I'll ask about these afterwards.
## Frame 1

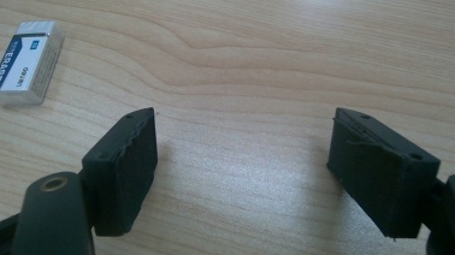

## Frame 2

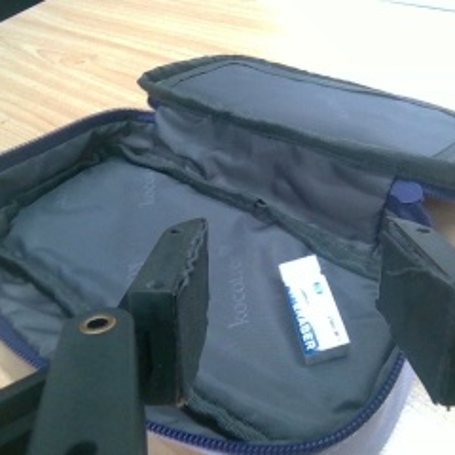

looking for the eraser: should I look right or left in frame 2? right
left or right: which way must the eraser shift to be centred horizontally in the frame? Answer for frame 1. right
